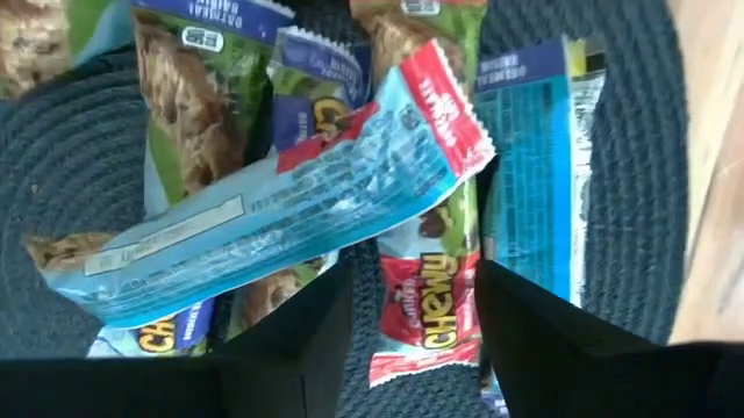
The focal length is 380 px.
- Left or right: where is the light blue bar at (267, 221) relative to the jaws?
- Hmm, left.
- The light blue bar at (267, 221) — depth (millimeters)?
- It's about 88 mm away.
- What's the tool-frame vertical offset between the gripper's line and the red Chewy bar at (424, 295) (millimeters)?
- 3 mm down in the wrist view.
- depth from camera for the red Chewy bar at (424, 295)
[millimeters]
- Looks like 105 mm.
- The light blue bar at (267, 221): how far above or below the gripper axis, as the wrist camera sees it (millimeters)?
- Shift 22 mm up to line up.
